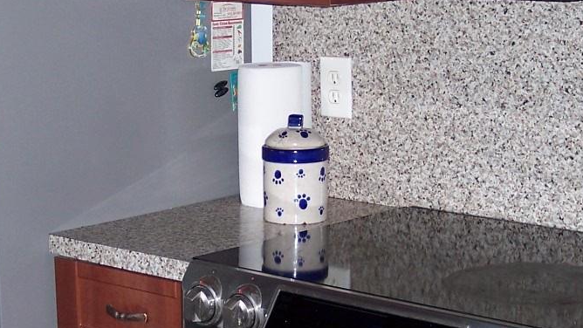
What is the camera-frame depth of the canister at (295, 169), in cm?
278.7
